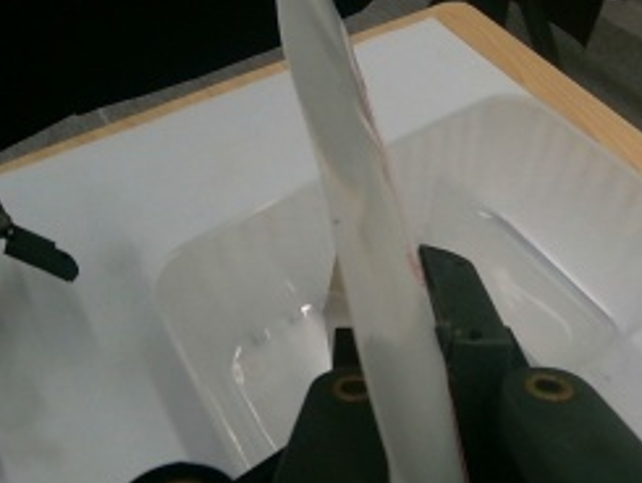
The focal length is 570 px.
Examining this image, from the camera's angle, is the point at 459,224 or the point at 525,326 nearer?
the point at 525,326

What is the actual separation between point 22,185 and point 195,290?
230mm

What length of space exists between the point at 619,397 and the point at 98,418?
289 mm

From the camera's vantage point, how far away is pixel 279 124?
46.1 cm

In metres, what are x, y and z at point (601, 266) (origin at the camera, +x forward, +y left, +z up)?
(0.318, -0.163, -0.014)

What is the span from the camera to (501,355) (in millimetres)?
75

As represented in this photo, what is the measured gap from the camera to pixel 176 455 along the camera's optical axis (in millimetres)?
305

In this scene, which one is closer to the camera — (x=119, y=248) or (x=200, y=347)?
(x=200, y=347)

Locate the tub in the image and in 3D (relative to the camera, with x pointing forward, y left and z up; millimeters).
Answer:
(543,250), at (354, -142, -6)

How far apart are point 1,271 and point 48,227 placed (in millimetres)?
42

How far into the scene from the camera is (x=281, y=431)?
12.04 inches

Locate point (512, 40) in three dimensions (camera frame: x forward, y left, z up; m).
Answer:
(0.539, -0.184, 0.192)

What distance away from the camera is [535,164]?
1.096 ft

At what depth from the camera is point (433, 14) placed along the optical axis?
569mm

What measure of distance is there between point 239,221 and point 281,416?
0.11m

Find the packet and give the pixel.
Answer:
(357,250)

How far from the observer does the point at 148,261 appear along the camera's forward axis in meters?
0.39

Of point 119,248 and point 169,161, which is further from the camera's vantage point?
point 169,161

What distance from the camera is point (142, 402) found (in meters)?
0.33
